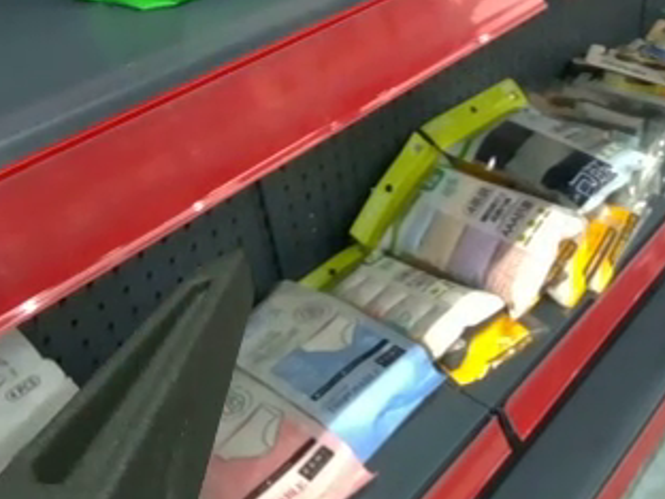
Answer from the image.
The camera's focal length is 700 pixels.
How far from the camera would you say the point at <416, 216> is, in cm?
79.7 cm.
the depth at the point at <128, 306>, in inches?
27.9 in.
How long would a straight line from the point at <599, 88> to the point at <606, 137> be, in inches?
7.6 in.
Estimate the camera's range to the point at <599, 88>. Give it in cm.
100.5 cm.
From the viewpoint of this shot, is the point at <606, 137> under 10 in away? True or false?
False.
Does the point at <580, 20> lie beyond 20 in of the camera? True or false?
True.
